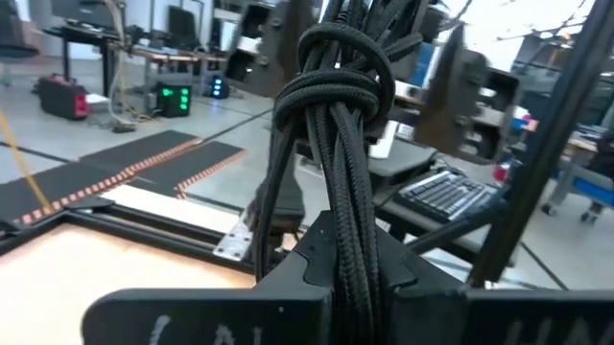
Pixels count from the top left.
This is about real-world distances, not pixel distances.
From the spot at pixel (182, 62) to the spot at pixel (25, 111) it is 2.2 m.
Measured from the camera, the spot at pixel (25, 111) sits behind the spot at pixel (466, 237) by 2.7 m.
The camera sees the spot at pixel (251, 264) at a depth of 0.5 m.
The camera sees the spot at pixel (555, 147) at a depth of 0.4 m.
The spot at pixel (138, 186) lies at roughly 2.4 m from the camera.
